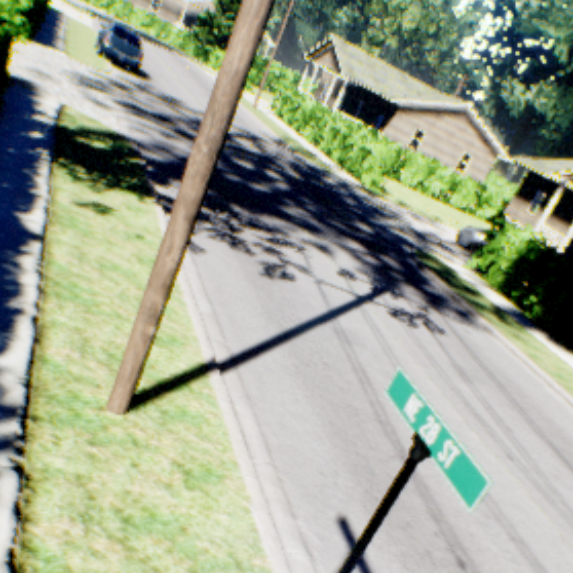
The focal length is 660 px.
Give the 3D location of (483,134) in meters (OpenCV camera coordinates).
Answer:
(16.49, -12.02, 58.37)

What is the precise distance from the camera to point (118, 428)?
5957mm

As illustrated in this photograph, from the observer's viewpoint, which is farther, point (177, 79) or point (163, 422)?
point (177, 79)

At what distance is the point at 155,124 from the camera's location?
2371 centimetres

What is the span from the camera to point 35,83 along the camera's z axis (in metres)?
20.9

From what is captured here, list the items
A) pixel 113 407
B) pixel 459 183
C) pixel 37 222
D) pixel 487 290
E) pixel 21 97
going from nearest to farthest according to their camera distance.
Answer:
1. pixel 113 407
2. pixel 37 222
3. pixel 21 97
4. pixel 487 290
5. pixel 459 183

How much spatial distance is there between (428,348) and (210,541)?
889 cm

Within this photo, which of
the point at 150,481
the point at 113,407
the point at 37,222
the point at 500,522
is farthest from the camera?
the point at 37,222

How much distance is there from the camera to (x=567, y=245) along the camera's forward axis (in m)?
38.4

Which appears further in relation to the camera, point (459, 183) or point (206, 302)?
point (459, 183)

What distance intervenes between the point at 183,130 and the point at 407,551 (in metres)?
21.4

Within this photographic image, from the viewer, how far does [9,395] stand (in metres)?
5.78

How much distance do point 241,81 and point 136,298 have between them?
14.1 ft

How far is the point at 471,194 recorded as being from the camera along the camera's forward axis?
48150 millimetres

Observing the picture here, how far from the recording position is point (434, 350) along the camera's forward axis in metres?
13.2

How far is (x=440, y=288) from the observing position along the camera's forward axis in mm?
19502

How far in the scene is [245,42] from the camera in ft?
17.4

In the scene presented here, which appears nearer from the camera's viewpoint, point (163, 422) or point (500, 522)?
point (163, 422)

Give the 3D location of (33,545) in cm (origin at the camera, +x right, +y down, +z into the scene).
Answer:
(-172, 176, 424)

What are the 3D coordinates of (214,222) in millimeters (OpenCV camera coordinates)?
(-1567, -1247, 15062)

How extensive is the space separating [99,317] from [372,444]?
12.1 feet

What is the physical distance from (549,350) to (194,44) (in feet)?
202

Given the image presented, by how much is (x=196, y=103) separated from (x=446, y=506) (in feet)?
102
